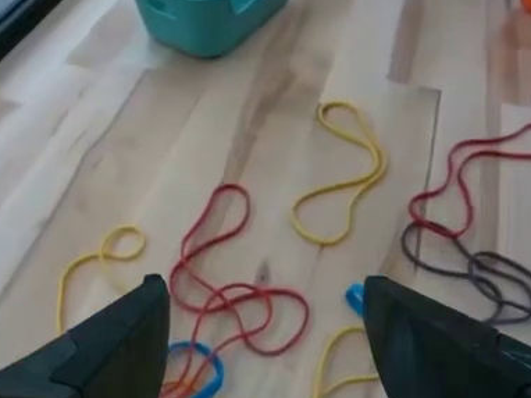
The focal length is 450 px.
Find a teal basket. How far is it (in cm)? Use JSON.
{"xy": [206, 0], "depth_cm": 32.6}
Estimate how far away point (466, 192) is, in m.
0.293
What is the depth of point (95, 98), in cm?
35.6
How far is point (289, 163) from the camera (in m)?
0.312
